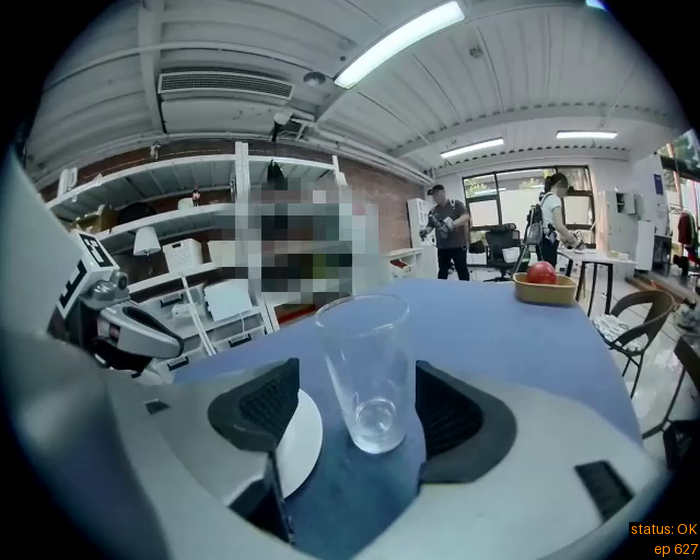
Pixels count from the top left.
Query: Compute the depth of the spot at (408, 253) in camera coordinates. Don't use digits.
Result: one hundred ten inches
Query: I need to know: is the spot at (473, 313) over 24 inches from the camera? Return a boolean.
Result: false
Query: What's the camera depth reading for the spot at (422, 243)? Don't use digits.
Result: one hundred fifty-one inches
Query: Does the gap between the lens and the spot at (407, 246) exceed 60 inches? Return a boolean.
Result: true
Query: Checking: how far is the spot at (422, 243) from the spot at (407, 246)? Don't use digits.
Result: sixteen inches
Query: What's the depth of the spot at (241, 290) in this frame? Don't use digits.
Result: forty-two inches
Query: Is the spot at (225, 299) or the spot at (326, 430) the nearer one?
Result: the spot at (326, 430)
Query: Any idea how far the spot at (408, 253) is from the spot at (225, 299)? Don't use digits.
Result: one hundred five inches
